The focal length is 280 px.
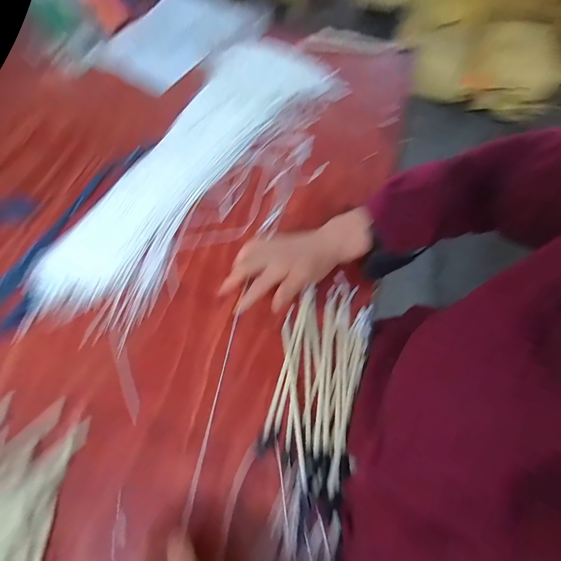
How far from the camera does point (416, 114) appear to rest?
3.938 feet

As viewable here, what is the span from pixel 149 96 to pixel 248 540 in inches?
31.76

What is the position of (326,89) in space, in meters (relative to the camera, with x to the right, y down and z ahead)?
(0.093, -0.384, 0.564)

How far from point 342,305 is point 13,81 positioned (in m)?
0.814

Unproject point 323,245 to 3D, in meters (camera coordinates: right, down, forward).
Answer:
(0.055, -0.045, 0.362)

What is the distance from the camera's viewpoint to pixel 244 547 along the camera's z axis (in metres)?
0.305

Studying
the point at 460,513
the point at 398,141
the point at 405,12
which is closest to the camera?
the point at 460,513

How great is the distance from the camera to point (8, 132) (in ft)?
2.025

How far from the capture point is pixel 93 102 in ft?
2.086

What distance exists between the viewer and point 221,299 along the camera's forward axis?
39.0cm

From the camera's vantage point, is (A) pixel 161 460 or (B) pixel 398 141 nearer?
(A) pixel 161 460

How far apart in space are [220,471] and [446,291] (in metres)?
0.471

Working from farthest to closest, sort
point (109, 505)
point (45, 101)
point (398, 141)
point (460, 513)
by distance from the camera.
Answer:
point (45, 101)
point (398, 141)
point (109, 505)
point (460, 513)

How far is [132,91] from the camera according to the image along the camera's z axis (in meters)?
0.621

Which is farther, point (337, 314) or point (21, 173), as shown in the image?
point (21, 173)

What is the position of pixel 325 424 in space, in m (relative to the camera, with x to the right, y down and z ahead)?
(0.052, 0.167, 0.326)

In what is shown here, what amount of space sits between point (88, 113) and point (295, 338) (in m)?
0.706

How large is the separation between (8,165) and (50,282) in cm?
45.8

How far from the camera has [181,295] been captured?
0.399m

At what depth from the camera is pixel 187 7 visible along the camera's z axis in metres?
0.647

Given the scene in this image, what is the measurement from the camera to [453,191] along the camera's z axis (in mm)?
312

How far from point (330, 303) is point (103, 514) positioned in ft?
1.151

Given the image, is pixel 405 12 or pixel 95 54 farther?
pixel 405 12
